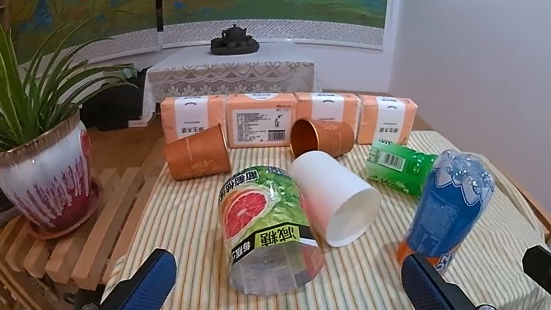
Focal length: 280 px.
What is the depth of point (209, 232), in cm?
29.8
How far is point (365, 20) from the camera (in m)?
1.574
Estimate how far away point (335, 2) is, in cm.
150.0
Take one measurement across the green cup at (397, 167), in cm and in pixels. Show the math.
Physical size ≈ 6.2 cm
Edge pixels: (390, 188), (406, 146)
Size in pixels = √((406 − 390)² + (188 − 146)²) = 45 px
